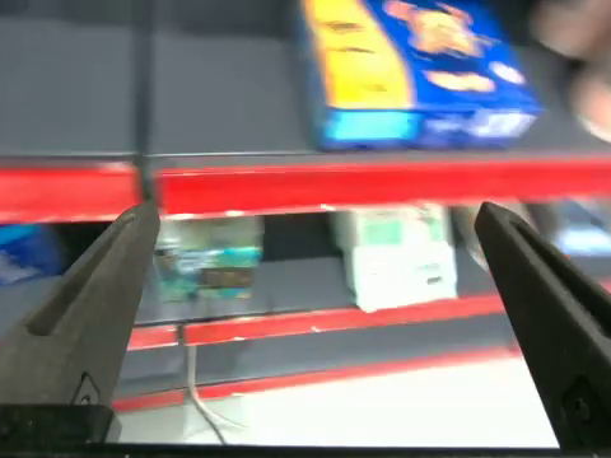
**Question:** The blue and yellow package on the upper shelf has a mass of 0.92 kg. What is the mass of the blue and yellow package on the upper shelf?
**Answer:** The blue and yellow package has a mass of 0.92 kg.

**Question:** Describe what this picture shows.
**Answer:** A blurry view between two dark gripper fingers shows grey shelves with red edges holding several packages, including a blue and yellow one on the upper shelf.

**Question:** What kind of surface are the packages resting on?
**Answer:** They are resting on dark grey shelves with red front edges.

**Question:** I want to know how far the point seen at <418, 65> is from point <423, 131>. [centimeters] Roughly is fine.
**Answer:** 5 centimetres.

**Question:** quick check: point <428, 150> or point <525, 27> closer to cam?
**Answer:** Point <428, 150>.

